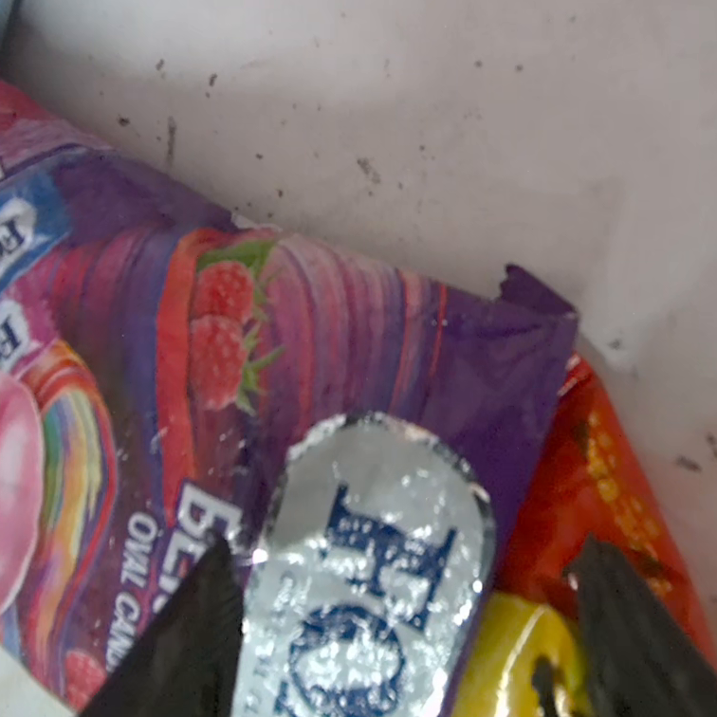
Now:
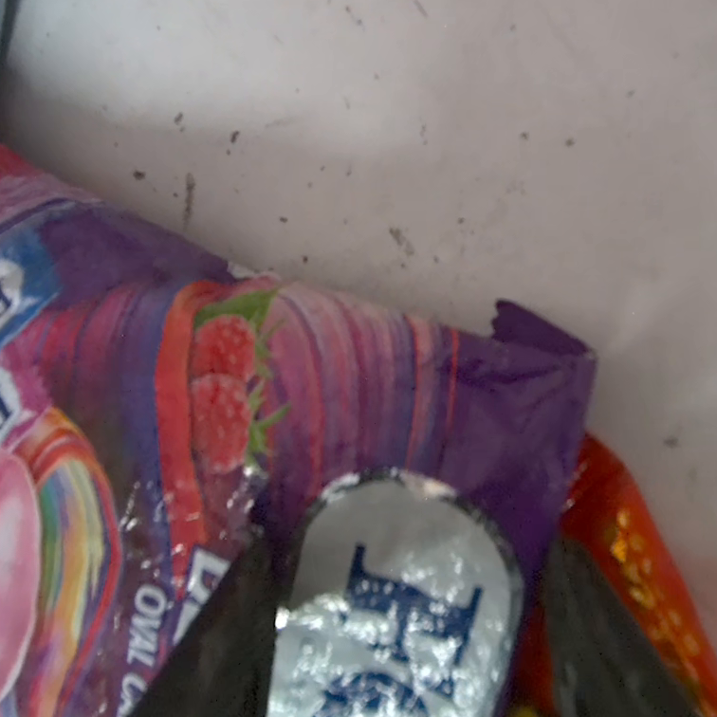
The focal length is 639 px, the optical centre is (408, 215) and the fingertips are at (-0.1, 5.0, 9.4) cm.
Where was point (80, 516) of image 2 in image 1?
[80, 443]
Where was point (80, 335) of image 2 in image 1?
[88, 273]
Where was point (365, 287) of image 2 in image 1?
[337, 219]
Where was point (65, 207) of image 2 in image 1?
[78, 152]
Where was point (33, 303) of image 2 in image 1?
[44, 241]
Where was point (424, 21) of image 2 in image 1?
out of view
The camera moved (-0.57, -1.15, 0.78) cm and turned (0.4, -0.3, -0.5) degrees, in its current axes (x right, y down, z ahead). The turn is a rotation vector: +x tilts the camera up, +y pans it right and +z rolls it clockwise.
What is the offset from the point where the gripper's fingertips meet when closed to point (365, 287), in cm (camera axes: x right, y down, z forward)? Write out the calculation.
In image 1: (337, 219)
Lens distortion: small
Corrected for the turn = (337, 219) rotated by (-0.4, 0.3, 0.5) degrees = (340, 223)
Disparity in y = 223 - 287 = -64 px
Pixels from centre = 223 - 215 = 8 px
Depth = (focal length * move down - pixels from centre * move ahead) / disparity = (639 * (-1.15) - 8 * 0.78) / (-64) = (-734.85 - 6.24) / (-64) = -741.09 / (-64) = 11.6 cm
Right of the camera = (x - centre x) * depth / focal length = (365 - 408) * 11.6 / 639 = -0.8 cm
Down from the camera = (y - centre y) * depth / focal length = (287 - 215) * 11.6 / 639 = 1.3 cm
From the fingertips = (right, down, depth) - fingertips = (-0.8, 1.3, 11.6) - (-0.1, 5.0, 9.4) = (-0.7, -3.7, 2.2) cm
Is that point where the fingertips would close? no
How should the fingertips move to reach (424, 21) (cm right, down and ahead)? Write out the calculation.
In image 1: out of view, so can't triangulate
Depth ≈ 10.5 cm
Right of the camera ≈ 0.3 cm
Down from the camera ≈ -3.0 cm
From the fingertips = (right, down, depth) - fingertips = (0.3, -3.0, 10.5) - (-0.1, 5.0, 9.4) = (0.4, -8.0, 1.1) cm
Is that point where the fingertips would close? no
